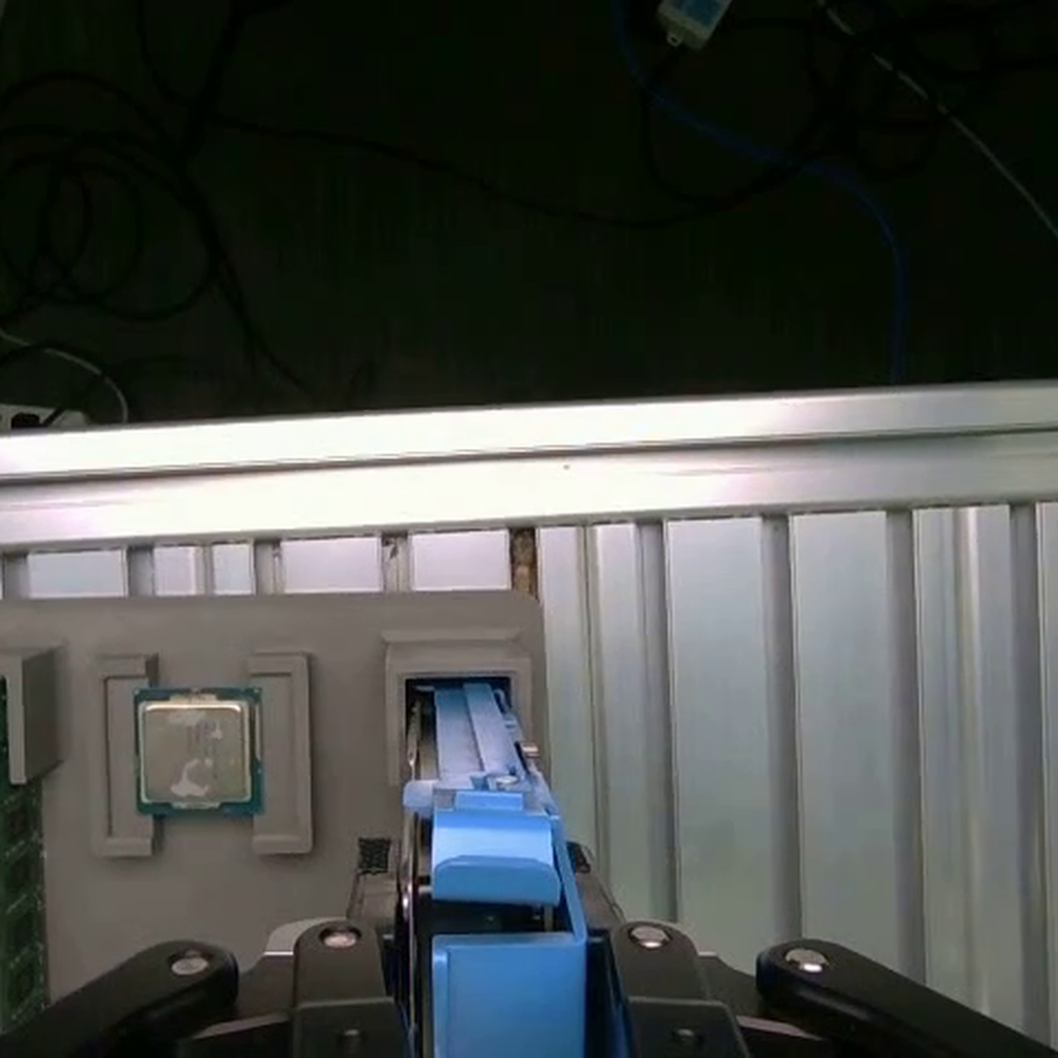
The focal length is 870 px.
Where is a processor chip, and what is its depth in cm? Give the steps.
Position in the image: (197, 737)
Endpoints: (137, 751), (256, 751)
Span in pixels = 256 - 137 = 119 px
Actual span ≈ 3.5 cm
Distance from the camera = focal length · actual span / span in pixels = 870 · 3.5 / 119 = 25.6 cm
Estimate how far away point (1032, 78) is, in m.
1.096
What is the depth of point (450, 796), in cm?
14.1
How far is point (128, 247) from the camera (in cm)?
109.1
